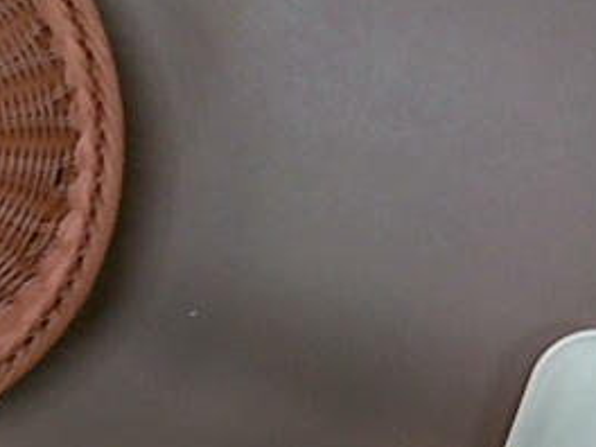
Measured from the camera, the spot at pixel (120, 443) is 0.466 m away.
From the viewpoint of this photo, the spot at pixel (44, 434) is 0.470 m away.
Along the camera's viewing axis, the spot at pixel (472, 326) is 0.443 m out.
